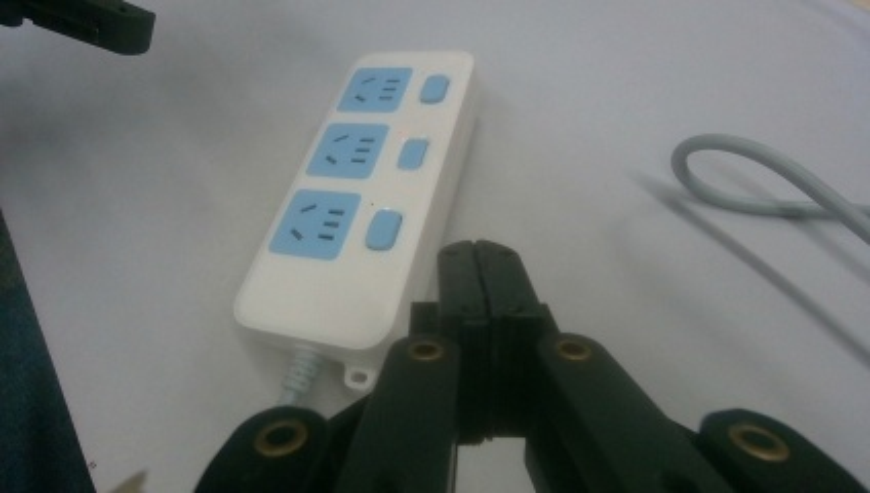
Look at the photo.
> Jaw opening for the power strip? A rough figure will do.
7 cm
> Find the distance between the power strip seen at <339, 274> and the blue switch seen at <384, 224>. A rough figure will do.
3 cm
